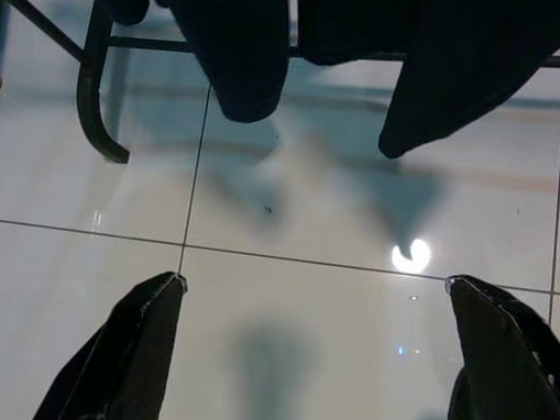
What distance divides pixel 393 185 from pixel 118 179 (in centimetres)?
45.7

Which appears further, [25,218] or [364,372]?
[25,218]

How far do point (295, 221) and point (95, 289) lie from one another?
0.35 m

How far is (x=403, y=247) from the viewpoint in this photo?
0.66 metres

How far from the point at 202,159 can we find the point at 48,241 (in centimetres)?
30.7

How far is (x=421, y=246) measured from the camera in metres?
0.65

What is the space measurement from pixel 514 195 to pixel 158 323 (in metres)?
0.66

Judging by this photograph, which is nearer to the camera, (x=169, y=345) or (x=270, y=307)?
(x=169, y=345)

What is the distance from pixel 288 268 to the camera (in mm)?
687

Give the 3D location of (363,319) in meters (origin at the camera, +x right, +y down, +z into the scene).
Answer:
(0.123, 0.161, 0.648)

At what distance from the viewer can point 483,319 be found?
0.10 meters

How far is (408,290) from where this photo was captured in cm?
63.9

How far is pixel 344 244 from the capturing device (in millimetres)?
674

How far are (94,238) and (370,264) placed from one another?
18.15 inches

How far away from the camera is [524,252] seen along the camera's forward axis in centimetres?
61.6

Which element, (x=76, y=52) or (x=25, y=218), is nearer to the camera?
(x=76, y=52)

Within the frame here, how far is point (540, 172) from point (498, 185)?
61 mm

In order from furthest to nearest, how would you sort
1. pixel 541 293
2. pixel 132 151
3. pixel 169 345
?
1. pixel 132 151
2. pixel 541 293
3. pixel 169 345

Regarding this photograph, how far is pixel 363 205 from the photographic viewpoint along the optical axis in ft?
2.23

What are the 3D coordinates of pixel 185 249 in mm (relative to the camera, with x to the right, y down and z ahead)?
(-153, 64, 725)

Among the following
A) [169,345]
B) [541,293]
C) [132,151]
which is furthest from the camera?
[132,151]

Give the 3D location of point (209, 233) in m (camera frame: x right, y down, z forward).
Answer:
(-0.113, 0.038, 0.721)

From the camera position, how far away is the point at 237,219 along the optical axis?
0.72 meters
